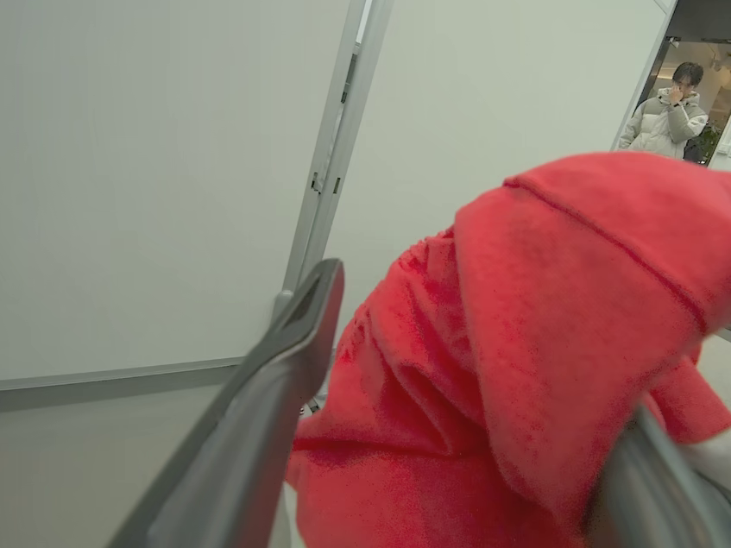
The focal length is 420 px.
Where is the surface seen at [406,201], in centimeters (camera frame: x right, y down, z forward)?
(9.8, -17.4, 99.3)

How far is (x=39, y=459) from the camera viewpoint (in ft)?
2.330

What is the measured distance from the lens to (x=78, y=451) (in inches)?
29.19

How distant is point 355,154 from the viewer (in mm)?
875

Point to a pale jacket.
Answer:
[664,123]

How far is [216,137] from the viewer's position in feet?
2.406

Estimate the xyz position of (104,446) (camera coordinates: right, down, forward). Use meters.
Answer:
(-0.437, 0.290, 0.761)

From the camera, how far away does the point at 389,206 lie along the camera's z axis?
976 mm

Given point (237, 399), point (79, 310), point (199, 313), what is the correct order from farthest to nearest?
point (199, 313) → point (79, 310) → point (237, 399)

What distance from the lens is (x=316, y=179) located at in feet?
2.822

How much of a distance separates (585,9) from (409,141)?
64.2cm

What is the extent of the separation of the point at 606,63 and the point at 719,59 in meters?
3.729

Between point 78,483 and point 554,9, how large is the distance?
1366 mm

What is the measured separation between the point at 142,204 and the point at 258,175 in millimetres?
195

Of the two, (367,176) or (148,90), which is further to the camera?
(367,176)

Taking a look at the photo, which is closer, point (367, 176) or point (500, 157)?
point (367, 176)

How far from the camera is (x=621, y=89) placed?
1.231 meters

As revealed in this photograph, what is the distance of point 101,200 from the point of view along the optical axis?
2.276 ft
